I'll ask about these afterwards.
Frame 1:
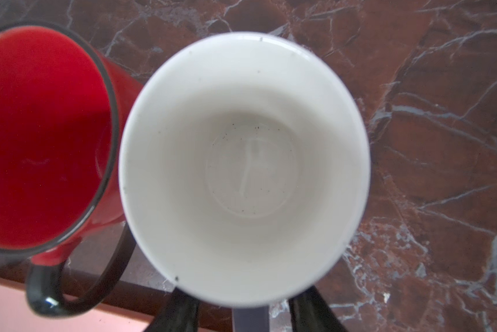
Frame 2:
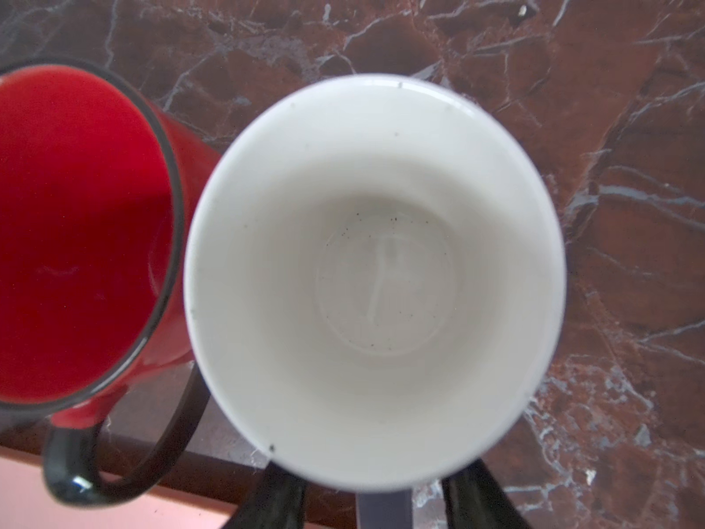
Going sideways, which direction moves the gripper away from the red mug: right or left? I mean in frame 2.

right

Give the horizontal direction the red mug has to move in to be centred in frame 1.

right

